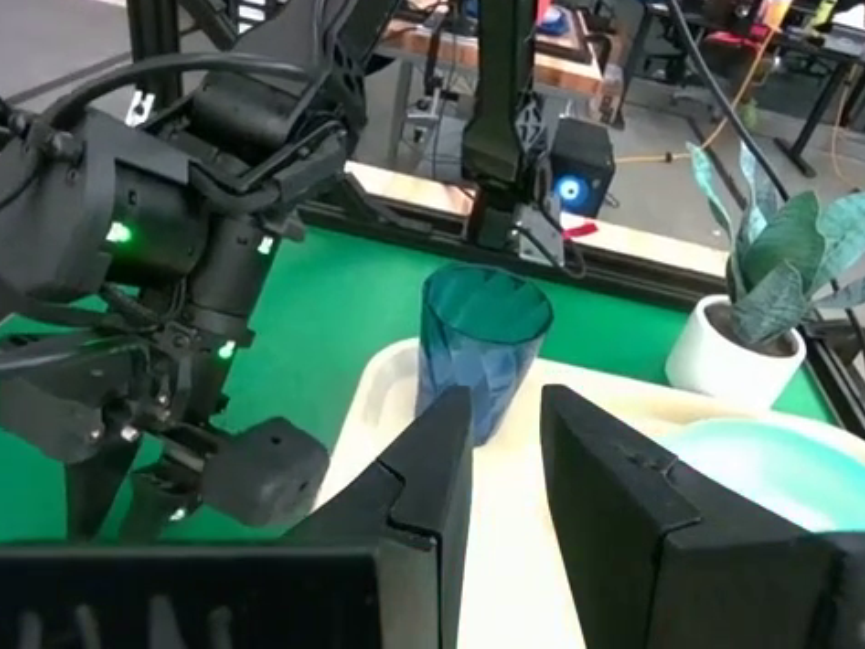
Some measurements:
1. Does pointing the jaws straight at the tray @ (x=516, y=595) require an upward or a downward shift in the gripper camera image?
down
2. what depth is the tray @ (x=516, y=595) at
36.2 cm
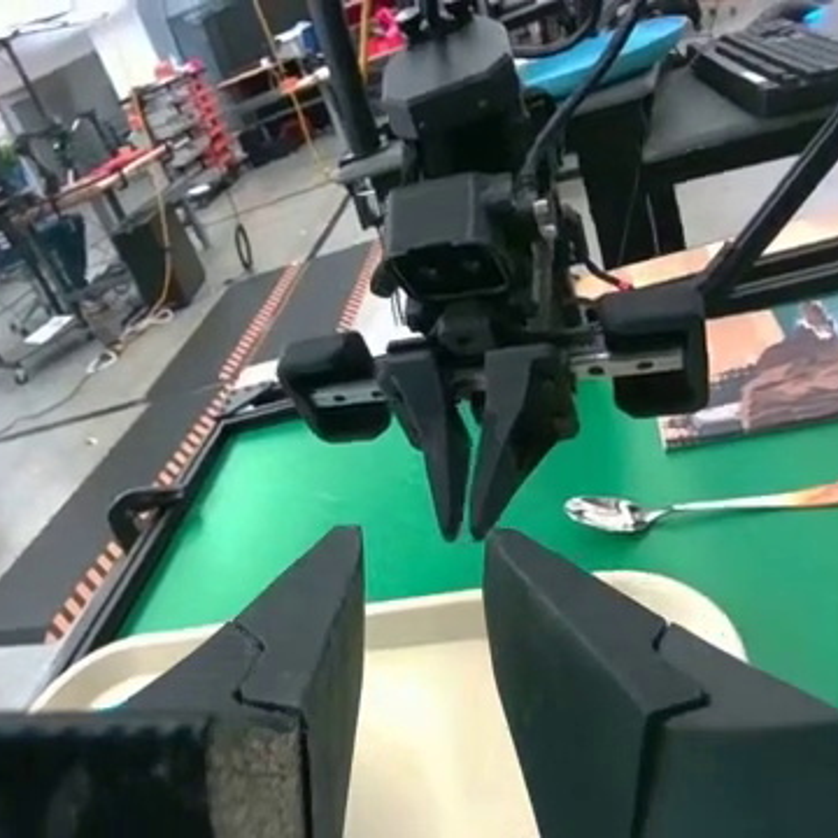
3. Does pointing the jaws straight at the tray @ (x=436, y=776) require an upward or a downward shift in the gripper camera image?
down
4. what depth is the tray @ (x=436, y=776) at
46.3 cm
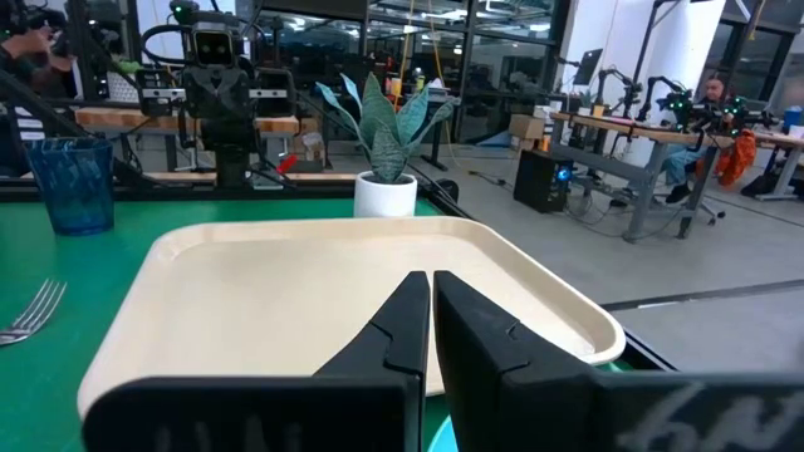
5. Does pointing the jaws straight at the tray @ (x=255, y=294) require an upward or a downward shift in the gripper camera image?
down
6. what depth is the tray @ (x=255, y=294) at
43.6 cm
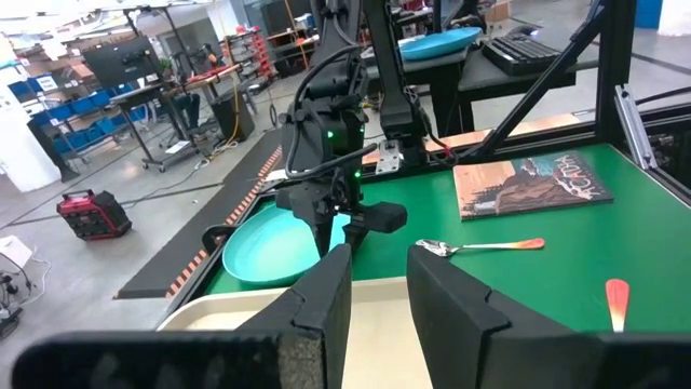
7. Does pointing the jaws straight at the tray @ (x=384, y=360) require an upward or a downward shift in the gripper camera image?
down
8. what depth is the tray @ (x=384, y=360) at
45.4 cm
